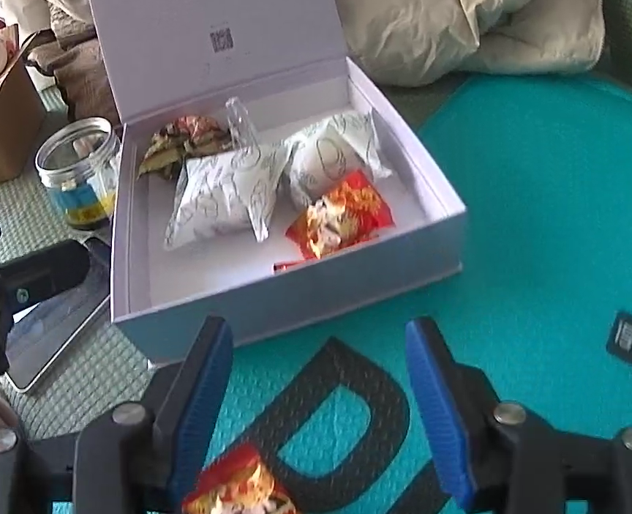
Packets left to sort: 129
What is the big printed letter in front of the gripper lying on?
A teal textured mat
distance from the white cardboard box seen at 293,323 to the spot at pixel 529,210?
Straight line: 8.1 inches.
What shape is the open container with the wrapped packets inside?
Rectangular
Find the distance between the white cardboard box seen at 293,323 and the camera.
Somewhere near 11.5 inches.
For my depth test, please say which of the spot at pixel 138,346 and the spot at pixel 529,210 is the farther object.
That's the spot at pixel 529,210.
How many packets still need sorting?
There are 129 packets left to sort.
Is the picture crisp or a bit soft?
A bit soft and slightly blurry
